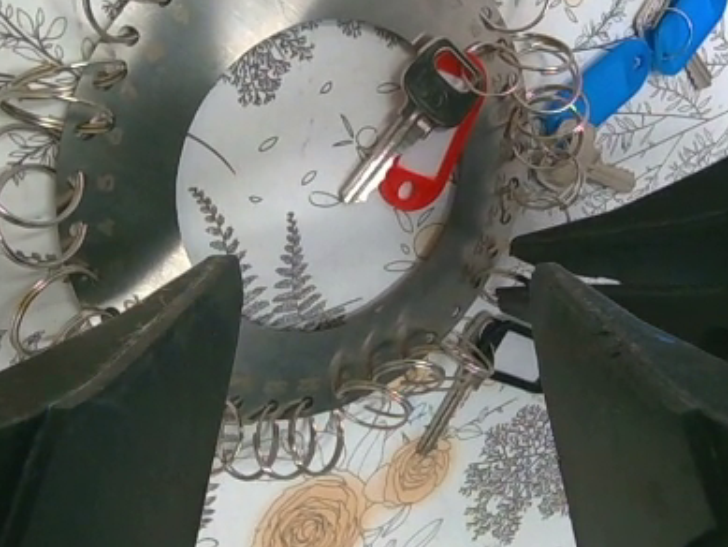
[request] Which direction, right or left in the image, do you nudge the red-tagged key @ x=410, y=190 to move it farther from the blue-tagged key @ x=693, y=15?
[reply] left
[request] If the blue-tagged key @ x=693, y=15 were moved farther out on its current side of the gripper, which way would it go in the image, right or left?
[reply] right
